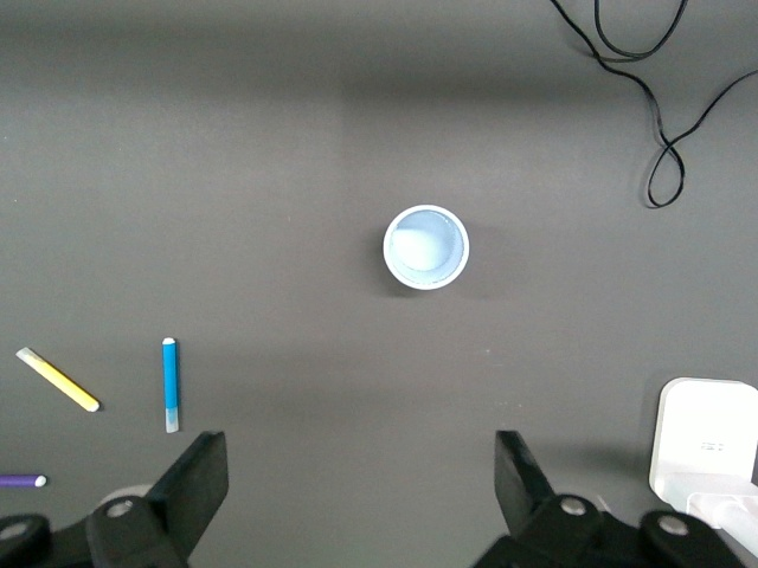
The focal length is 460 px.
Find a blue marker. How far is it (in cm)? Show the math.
Pixel: (169, 343)
Opposite edges: (169, 337), (172, 431)
Apparent span = √((172 - 169)² + (431 - 337)²) = 94 px
Physical span ≈ 13.5 cm
Depth = focal length × physical span / apparent span = 460 × 13.5 / 94 = 66.1 cm
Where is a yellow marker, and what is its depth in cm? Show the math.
Pixel: (27, 355)
Opposite edges: (20, 350), (97, 409)
Apparent span = √((97 - 20)² + (409 - 350)²) = 97 px
Physical span ≈ 13.4 cm
Depth = focal length × physical span / apparent span = 460 × 13.4 / 97 = 63.5 cm
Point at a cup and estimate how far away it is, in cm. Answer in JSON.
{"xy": [424, 239], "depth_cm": 57.5}
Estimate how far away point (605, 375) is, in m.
0.593
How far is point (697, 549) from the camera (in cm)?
8.8
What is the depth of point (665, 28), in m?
0.536
